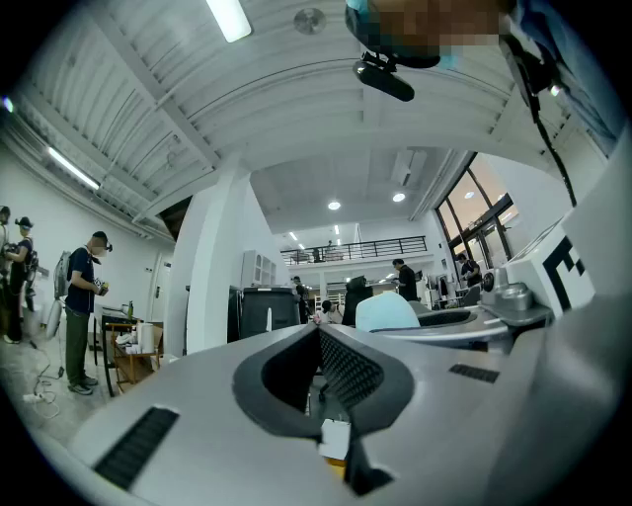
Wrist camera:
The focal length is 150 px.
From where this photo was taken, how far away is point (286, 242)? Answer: Estimated at 755 cm.
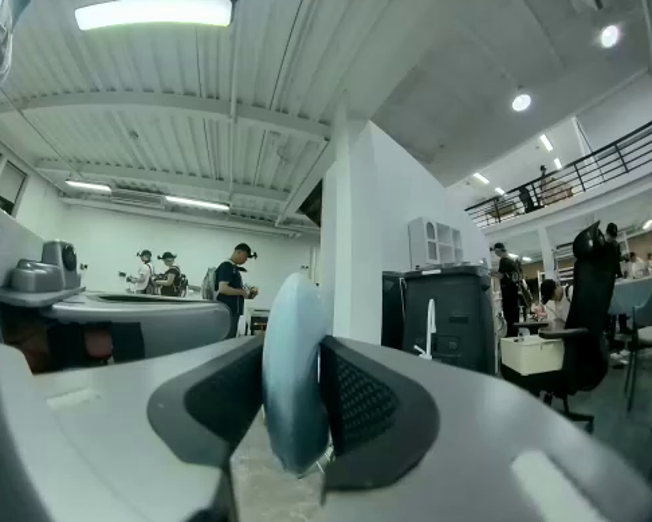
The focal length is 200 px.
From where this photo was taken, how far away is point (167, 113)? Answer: Estimated at 131 cm.
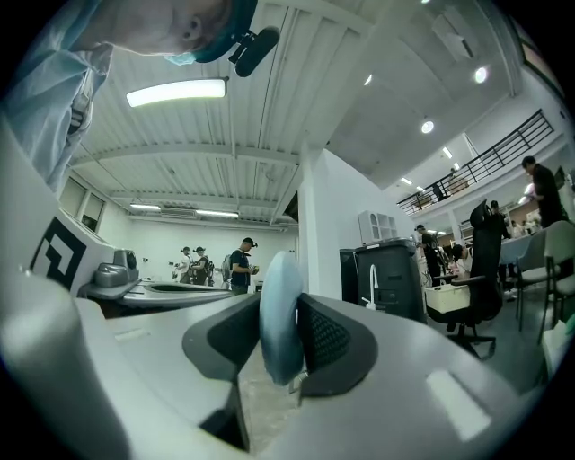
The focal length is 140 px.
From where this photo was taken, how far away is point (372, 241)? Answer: Estimated at 225 cm.
